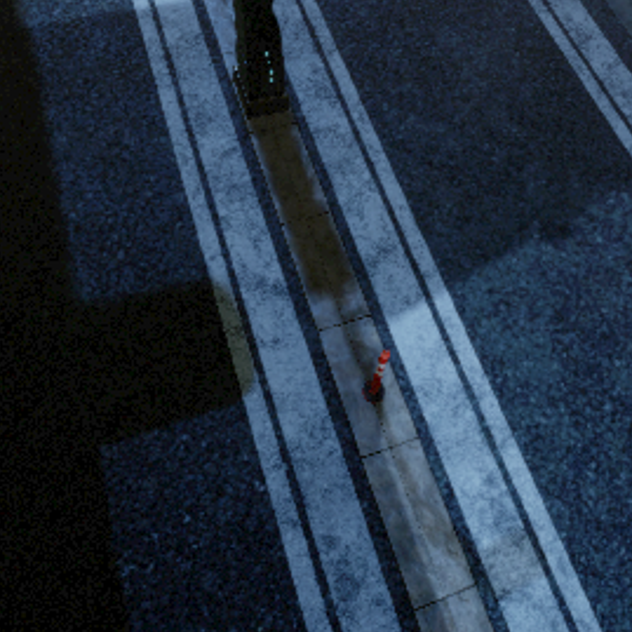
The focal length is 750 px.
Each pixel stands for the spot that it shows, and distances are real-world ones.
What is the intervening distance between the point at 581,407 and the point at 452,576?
1.96m

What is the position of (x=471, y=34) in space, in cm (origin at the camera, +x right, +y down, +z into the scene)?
(201, -366, 912)

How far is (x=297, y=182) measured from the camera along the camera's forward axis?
8093 mm

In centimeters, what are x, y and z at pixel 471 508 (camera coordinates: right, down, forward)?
(138, 161, 685)

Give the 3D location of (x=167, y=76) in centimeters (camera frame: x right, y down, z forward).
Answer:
(-173, -285, 866)

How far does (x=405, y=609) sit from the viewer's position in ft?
21.5

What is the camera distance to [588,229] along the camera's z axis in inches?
315

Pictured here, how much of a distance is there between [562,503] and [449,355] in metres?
1.62

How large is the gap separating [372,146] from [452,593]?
4.54m

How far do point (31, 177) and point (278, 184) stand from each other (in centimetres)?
258

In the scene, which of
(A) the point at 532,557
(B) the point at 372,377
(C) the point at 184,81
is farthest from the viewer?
(C) the point at 184,81

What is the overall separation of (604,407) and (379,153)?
3548mm

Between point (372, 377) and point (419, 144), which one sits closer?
point (372, 377)

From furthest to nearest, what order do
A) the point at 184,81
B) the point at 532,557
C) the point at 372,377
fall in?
the point at 184,81 > the point at 372,377 > the point at 532,557

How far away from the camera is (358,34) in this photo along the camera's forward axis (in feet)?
29.7

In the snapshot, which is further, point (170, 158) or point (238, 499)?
point (170, 158)

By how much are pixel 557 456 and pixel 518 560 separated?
97 cm

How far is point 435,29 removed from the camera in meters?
9.13

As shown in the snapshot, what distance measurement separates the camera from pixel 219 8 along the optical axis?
29.9 ft

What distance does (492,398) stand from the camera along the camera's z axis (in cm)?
722

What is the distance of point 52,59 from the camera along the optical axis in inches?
342

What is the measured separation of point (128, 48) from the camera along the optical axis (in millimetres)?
8810

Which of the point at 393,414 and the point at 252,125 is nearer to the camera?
the point at 393,414
